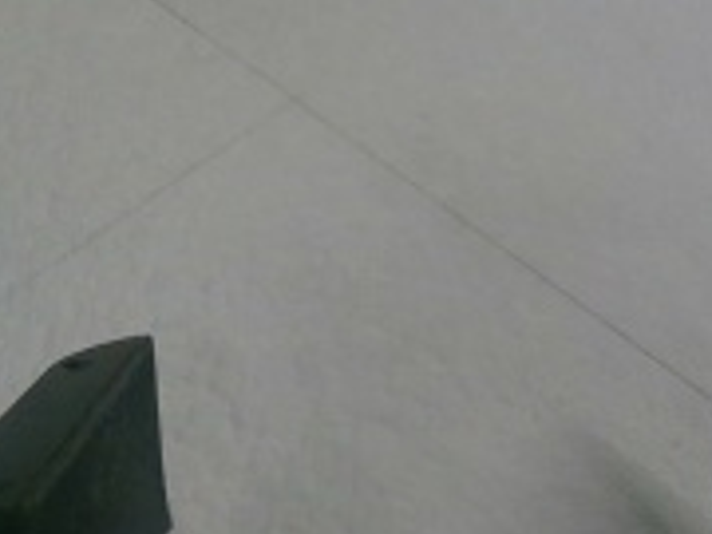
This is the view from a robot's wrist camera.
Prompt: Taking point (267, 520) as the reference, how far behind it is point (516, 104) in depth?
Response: It's 4.8 cm farther away.

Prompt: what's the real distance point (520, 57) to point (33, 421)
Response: That's roughly 12.5 cm.

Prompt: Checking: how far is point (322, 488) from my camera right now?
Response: 11.7 cm from the camera.

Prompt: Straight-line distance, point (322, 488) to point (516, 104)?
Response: I get 8.3 cm.

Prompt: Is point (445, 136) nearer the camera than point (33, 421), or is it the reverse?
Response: That's point (33, 421).

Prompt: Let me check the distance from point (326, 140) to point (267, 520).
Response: roughly 7.1 cm

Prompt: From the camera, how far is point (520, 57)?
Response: Roughly 17.0 cm from the viewpoint.

